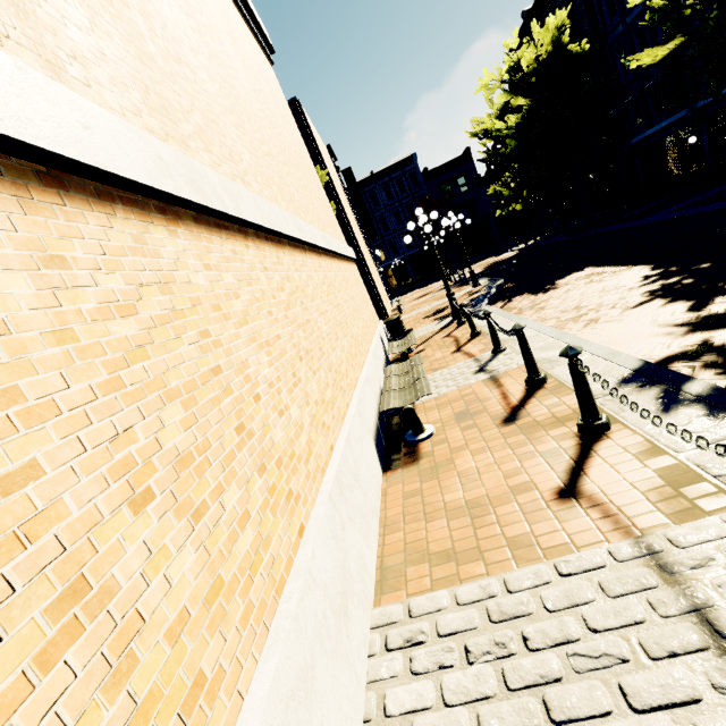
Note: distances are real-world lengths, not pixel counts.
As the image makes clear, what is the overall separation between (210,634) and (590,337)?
6639mm

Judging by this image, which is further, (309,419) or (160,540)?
(309,419)

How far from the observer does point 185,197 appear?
235 centimetres

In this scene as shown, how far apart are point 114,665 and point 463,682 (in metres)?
1.77

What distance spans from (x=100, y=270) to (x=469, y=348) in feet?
24.2

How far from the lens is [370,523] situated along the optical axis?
3348 mm

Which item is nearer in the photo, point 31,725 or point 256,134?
point 31,725

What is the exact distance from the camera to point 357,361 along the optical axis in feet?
20.6

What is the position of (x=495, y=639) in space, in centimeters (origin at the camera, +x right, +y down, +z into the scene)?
(77, 160, 210)

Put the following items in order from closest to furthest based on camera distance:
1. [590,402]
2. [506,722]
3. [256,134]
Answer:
[506,722], [590,402], [256,134]

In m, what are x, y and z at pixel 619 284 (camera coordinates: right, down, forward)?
(5.92, -1.82, 8.37)

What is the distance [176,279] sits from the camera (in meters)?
2.10

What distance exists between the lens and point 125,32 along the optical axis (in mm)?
2680

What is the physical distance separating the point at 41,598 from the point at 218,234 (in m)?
2.54

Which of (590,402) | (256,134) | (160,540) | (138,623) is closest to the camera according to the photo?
(138,623)

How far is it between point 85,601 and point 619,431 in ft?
13.0

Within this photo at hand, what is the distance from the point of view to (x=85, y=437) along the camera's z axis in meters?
1.24

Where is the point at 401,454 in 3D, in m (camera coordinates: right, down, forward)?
(0.50, 1.20, 4.76)

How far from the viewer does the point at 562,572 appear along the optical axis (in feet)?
7.59

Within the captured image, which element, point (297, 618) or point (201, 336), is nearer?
point (297, 618)

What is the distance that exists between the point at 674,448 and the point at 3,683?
3891 mm

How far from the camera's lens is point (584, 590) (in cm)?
215

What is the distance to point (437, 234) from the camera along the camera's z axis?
1516 inches
